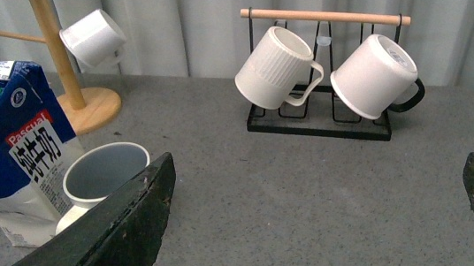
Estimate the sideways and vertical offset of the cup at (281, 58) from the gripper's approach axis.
1.2 cm to the left; 13.8 cm down
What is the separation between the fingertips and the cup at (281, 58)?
37.5 cm
